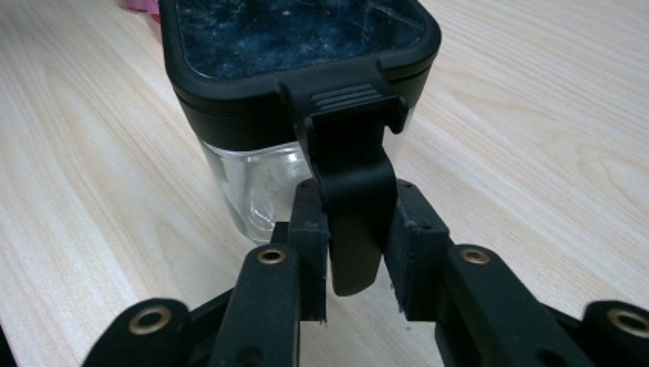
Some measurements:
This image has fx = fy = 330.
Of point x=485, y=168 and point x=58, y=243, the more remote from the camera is point x=485, y=168.
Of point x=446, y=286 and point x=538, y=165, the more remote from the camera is point x=538, y=165.
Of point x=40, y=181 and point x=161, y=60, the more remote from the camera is point x=161, y=60.
